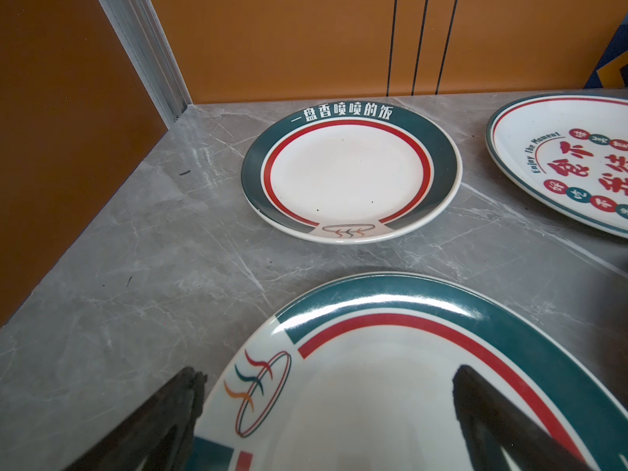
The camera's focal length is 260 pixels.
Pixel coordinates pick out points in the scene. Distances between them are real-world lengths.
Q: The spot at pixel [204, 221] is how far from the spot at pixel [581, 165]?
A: About 34.9 cm.
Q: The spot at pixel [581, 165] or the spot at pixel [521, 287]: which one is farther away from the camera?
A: The spot at pixel [581, 165].
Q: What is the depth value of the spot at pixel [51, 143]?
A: About 26.0 cm.
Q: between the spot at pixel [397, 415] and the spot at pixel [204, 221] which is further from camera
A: The spot at pixel [204, 221].
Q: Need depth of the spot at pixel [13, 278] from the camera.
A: About 21.9 cm.
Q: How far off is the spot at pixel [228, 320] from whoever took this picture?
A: About 18.5 cm.
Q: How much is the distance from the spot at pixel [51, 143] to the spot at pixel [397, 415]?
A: About 36.0 cm.
